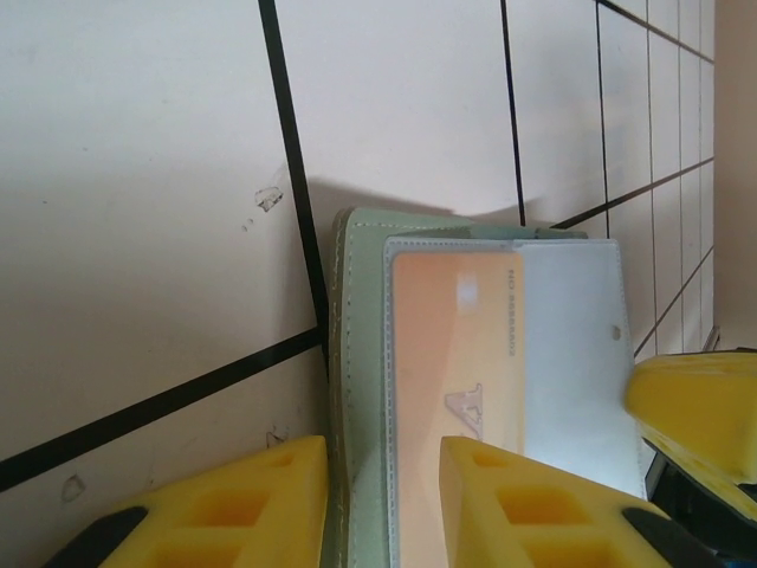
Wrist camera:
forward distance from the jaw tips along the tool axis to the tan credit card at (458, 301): 0.033 meters
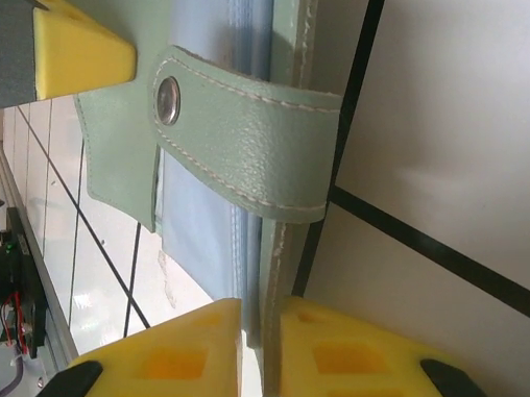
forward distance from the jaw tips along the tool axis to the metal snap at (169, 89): 0.014 meters
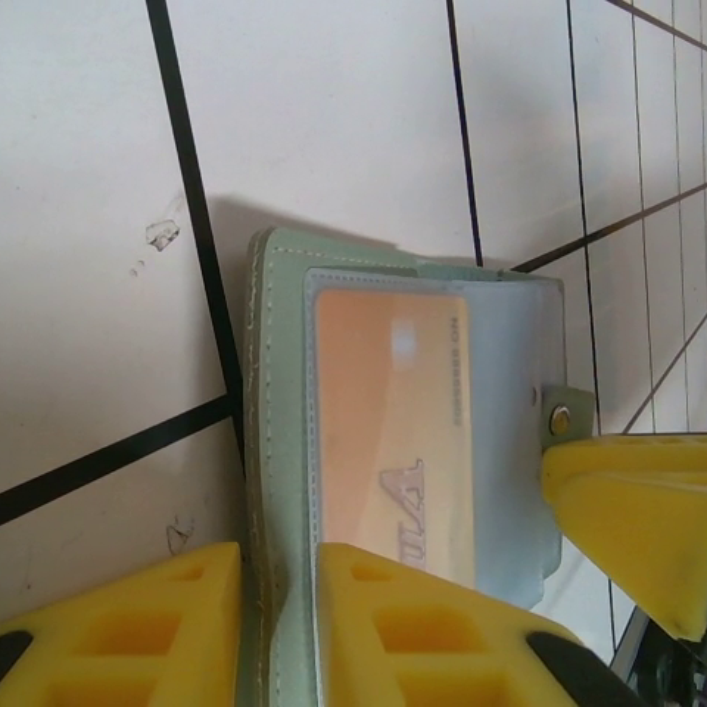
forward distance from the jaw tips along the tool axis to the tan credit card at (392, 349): 0.036 meters
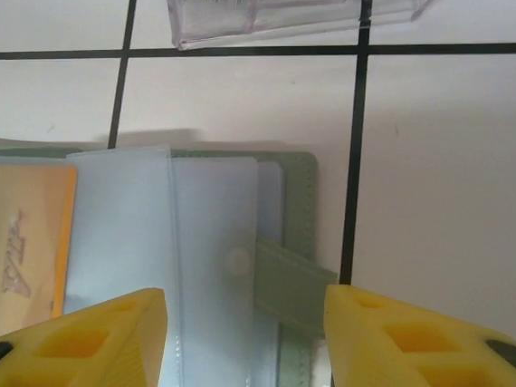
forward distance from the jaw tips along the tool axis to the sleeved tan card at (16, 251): 0.049 meters
